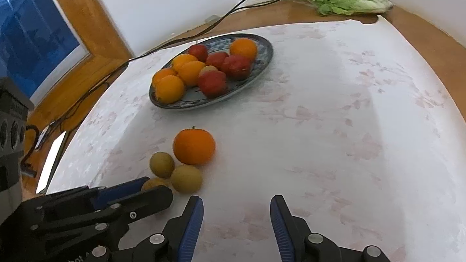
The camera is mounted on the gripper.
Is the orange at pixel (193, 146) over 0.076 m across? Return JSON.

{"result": false}

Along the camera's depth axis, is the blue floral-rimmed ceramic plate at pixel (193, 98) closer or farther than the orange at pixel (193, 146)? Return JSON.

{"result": "farther"}

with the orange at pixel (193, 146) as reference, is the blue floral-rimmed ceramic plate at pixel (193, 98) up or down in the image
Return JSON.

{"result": "up"}

